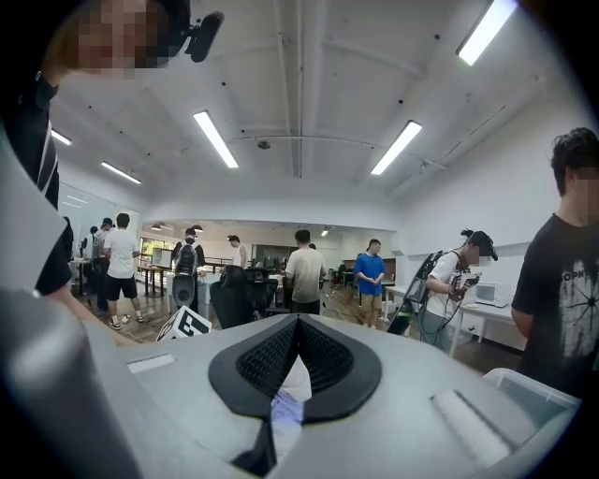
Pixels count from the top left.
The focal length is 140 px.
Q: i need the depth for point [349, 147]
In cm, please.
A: Approximately 234.9 centimetres.
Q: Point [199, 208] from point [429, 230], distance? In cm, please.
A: roughly 567.2 centimetres
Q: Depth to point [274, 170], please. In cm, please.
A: It's roughly 340.0 centimetres from the lens.
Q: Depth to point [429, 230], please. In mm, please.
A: It's roughly 2426 millimetres from the lens.
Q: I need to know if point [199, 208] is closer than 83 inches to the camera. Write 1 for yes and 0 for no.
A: 0
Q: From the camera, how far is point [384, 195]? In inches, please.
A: It's about 134.1 inches away.
